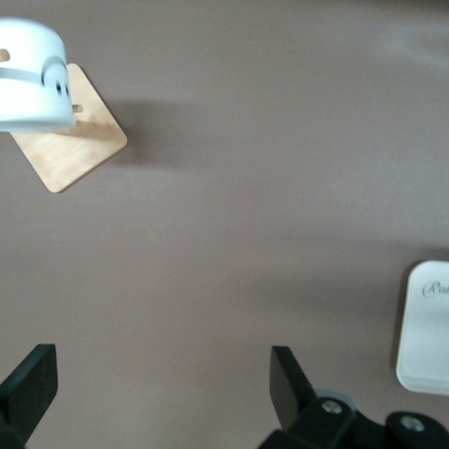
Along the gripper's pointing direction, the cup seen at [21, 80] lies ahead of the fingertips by 17.1 centimetres.
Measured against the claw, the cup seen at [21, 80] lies left.
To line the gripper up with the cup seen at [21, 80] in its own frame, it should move 13.7 centimetres to the left and 17.9 centimetres up.
